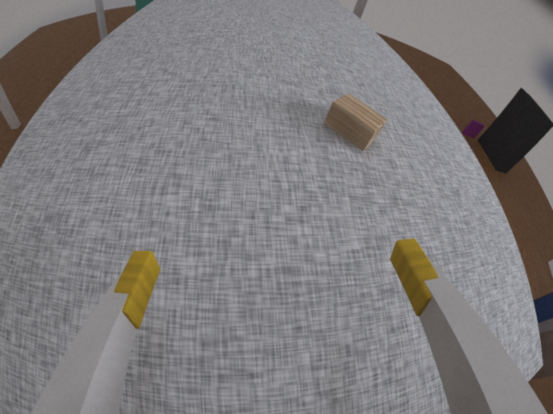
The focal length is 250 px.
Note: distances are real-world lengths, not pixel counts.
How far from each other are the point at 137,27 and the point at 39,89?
2.448 meters

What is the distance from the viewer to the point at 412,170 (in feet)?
0.771

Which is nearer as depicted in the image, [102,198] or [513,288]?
[102,198]

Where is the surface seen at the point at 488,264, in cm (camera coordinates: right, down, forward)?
(22.2, 6.0, 19.2)

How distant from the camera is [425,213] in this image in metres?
0.207

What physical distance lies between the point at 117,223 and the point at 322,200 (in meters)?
0.152

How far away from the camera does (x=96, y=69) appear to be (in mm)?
241

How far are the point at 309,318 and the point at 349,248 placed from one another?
59 mm

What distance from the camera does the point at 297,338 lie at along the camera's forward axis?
134 mm

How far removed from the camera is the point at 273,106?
0.242m

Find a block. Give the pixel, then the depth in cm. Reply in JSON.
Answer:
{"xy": [355, 120], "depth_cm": 21.6}

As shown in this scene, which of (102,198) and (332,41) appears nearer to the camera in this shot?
(102,198)

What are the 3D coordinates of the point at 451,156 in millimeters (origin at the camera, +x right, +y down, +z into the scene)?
(233, -67, 272)

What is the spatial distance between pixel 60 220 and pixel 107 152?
2.81 inches

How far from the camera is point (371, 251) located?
0.175 meters

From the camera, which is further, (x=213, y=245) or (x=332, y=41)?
(x=332, y=41)

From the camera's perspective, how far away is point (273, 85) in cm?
26.5

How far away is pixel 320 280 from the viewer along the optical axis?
15.7 cm
